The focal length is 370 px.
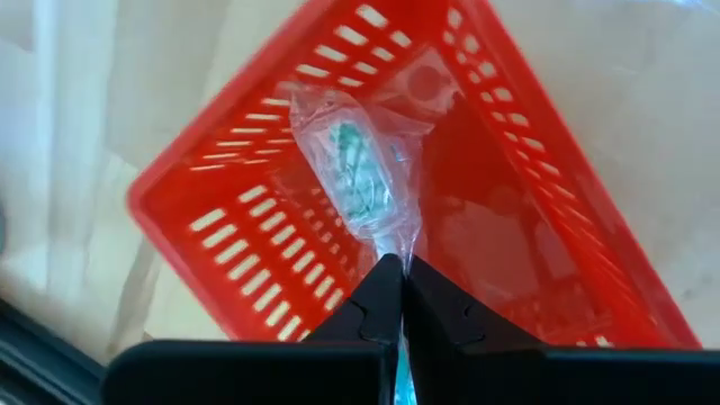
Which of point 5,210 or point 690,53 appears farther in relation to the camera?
point 5,210

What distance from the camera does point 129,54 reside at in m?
0.161

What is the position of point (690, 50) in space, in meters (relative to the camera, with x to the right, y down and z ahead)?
(0.096, -0.046, 0.106)

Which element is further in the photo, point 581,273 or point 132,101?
point 132,101

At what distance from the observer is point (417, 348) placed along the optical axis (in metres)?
0.082

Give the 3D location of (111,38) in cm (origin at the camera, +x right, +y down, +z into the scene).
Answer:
(-11.2, -7.5, 16.1)

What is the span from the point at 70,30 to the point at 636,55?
0.747ft

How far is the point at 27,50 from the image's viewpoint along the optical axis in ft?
0.579

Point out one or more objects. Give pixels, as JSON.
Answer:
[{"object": "clear plastic bag", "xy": [362, 181]}, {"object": "red basket", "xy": [260, 226]}]

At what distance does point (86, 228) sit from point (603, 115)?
10.19 inches

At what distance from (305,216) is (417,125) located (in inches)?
2.37

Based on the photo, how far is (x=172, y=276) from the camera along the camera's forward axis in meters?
0.200

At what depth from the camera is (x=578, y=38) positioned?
113 mm

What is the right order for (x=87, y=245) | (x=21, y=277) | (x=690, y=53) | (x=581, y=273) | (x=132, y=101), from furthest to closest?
(x=21, y=277) → (x=87, y=245) → (x=132, y=101) → (x=581, y=273) → (x=690, y=53)

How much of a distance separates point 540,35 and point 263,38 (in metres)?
0.099

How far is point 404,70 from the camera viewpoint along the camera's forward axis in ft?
0.423

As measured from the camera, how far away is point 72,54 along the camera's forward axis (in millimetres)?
170

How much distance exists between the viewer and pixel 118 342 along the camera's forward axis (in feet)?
0.777
